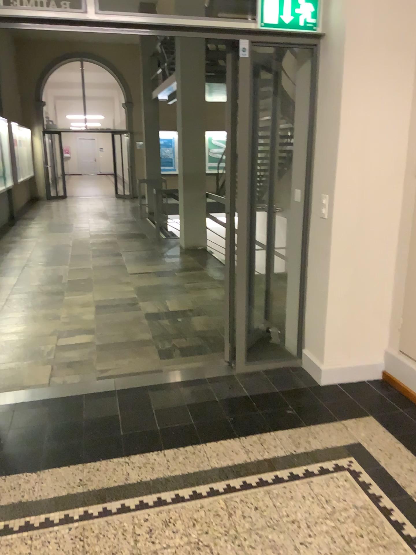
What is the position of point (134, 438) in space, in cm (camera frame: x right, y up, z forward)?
(-39, -89, 247)

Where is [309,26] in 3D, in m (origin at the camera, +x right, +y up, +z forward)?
(0.58, 1.39, 2.61)

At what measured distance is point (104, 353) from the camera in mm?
3504

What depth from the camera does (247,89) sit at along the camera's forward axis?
3.00m

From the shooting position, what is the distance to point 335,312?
2.92 metres

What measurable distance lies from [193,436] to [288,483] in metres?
0.58

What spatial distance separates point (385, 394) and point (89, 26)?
2741mm

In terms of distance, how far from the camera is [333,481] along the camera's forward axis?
2133mm

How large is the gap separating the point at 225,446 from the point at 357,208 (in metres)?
1.57

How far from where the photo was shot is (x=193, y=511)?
1962mm

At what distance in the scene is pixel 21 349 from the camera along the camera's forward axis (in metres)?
3.60

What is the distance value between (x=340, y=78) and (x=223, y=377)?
1981 mm

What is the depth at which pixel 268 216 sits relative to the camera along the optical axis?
3402 mm

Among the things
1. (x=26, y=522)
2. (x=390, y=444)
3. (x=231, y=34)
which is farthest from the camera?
(x=231, y=34)

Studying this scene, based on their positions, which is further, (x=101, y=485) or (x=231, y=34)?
(x=231, y=34)

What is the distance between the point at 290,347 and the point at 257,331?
0.30 m

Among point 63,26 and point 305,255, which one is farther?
point 305,255

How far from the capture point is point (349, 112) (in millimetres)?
2617

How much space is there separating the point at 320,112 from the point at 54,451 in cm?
241

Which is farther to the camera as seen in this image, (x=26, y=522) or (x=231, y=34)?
(x=231, y=34)

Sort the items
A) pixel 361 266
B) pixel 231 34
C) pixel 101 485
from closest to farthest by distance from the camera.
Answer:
pixel 101 485 < pixel 231 34 < pixel 361 266

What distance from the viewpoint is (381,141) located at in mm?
2699

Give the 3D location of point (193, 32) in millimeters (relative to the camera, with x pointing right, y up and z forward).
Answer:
(-79, 1329, 2566)
